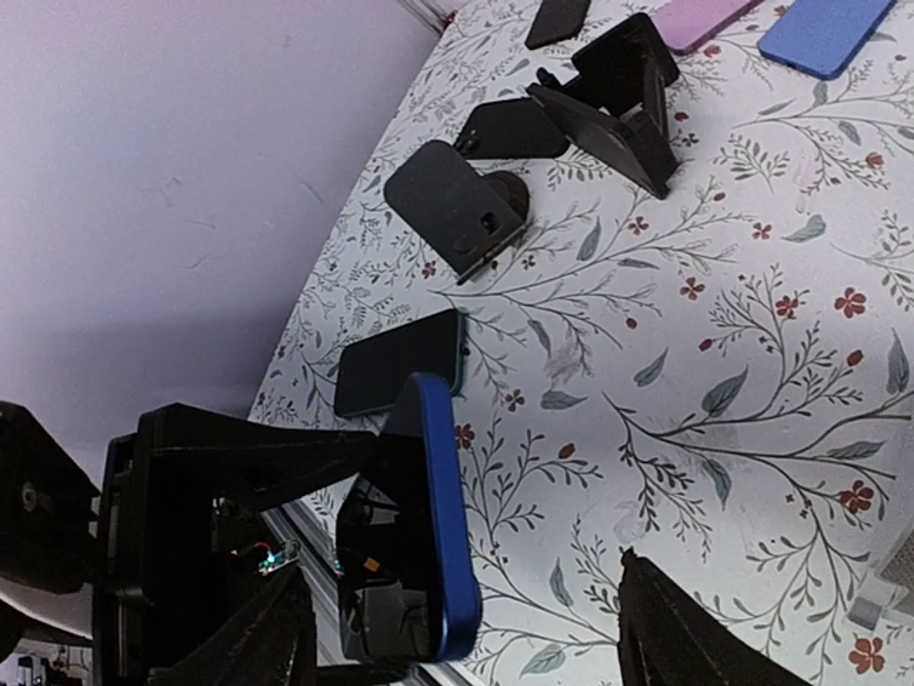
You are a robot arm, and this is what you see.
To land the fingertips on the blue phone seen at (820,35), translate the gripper 25 centimeters right, 18 centimeters up and 23 centimeters forward.
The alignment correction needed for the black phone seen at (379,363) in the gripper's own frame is 7 centimeters left and 11 centimeters down.
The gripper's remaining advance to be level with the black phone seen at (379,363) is 30 centimeters.
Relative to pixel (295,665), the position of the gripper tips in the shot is higher.
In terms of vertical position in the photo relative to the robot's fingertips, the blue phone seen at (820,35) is further up.
